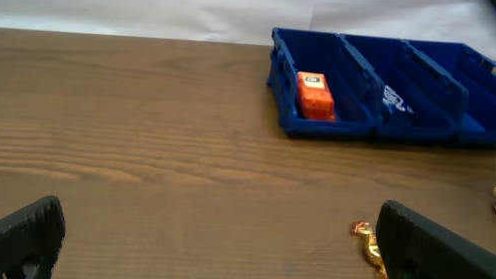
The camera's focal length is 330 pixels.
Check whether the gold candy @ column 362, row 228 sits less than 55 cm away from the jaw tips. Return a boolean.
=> true
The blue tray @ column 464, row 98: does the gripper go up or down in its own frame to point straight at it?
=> down
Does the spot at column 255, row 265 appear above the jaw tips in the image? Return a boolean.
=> false
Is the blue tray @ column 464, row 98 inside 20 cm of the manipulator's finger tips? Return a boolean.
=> false
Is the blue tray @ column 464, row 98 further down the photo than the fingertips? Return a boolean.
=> false
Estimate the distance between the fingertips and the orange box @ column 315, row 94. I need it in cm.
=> approximately 32.7 cm
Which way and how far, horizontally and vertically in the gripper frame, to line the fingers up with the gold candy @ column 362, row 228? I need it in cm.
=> right by 12.3 cm; down by 15.6 cm
